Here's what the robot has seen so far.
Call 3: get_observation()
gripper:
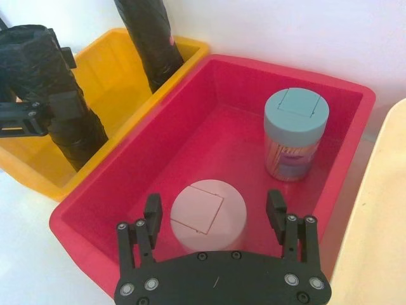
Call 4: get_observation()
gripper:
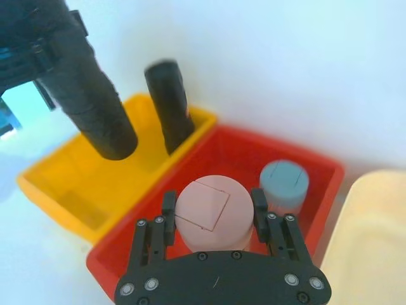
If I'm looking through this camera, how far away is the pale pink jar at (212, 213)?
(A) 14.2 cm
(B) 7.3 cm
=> (A) 14.2 cm
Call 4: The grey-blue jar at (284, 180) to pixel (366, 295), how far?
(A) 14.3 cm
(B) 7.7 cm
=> (A) 14.3 cm
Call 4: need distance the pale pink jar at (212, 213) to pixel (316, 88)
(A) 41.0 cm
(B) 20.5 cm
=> (B) 20.5 cm
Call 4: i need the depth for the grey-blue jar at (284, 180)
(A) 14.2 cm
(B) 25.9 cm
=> (B) 25.9 cm
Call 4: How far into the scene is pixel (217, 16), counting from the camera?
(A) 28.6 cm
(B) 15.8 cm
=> (A) 28.6 cm
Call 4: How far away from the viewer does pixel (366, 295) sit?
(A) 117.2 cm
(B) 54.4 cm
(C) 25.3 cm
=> (C) 25.3 cm
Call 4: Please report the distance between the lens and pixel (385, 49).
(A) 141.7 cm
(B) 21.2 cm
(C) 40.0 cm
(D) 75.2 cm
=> (B) 21.2 cm
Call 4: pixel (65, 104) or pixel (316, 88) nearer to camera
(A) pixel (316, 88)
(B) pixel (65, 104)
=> (B) pixel (65, 104)
